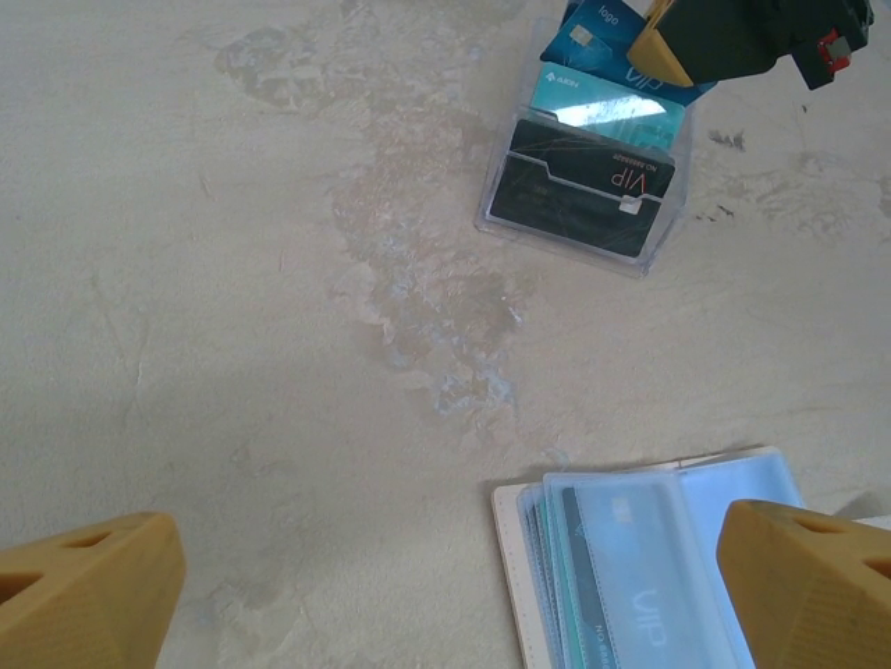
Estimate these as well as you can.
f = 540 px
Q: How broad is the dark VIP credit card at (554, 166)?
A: 2.3 inches
